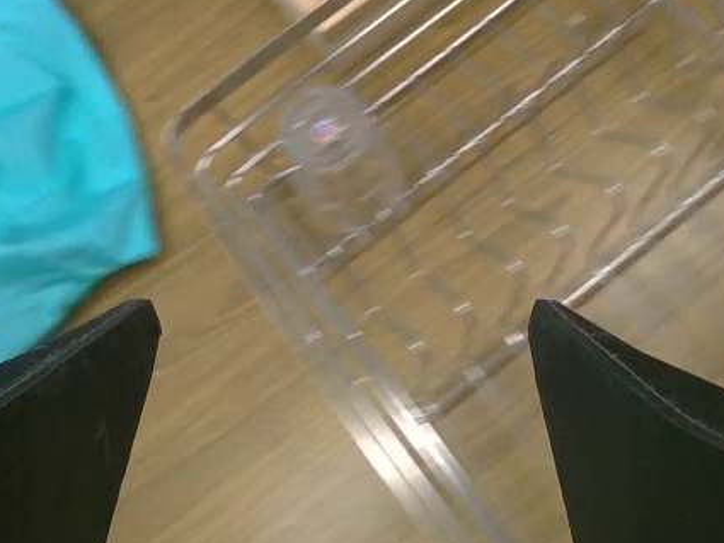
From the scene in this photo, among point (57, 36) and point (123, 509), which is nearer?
point (123, 509)

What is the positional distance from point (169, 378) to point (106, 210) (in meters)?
0.116

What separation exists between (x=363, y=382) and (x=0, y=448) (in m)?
0.320

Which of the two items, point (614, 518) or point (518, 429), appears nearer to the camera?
point (614, 518)

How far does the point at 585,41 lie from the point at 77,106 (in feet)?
1.194

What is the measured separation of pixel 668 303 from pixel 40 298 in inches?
14.93

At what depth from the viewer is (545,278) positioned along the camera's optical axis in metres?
0.399

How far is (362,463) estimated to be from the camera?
393 millimetres

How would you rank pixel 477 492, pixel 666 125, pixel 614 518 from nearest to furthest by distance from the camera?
pixel 614 518
pixel 477 492
pixel 666 125

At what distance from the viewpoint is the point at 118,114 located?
1.557ft

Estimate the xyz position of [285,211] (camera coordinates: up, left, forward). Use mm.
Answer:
(40, 51, 443)

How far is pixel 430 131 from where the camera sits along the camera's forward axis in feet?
1.434

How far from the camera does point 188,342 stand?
1.420 feet

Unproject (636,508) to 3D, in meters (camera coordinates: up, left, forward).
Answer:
(-0.033, -0.038, 0.094)

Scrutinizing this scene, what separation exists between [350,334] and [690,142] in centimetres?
24.0

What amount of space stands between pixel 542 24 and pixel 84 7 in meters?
0.358

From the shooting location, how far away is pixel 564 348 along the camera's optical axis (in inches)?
4.98

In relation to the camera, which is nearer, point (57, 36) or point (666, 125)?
point (666, 125)

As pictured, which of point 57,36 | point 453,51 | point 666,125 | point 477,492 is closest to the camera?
point 477,492

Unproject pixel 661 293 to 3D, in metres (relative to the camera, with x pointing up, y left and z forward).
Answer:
(-0.013, -0.173, 0.383)

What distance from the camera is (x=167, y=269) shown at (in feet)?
1.473

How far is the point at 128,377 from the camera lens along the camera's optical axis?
137 millimetres

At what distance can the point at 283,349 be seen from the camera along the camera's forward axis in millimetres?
420
